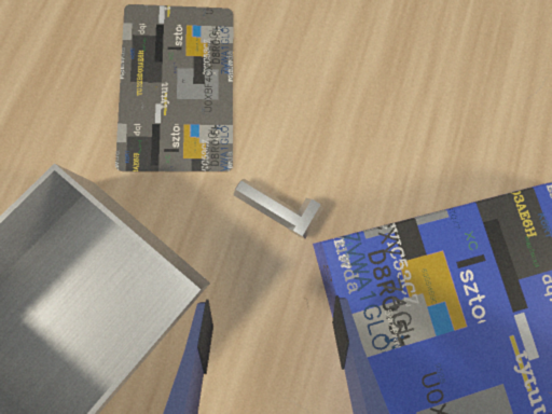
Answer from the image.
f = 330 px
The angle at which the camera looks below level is 80 deg.
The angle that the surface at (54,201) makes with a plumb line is 0 deg.
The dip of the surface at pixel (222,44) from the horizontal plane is 0 deg.
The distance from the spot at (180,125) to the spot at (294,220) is 7 cm.
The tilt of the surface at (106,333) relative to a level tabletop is 0 deg.
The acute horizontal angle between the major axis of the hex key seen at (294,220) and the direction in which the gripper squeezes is 33 deg.
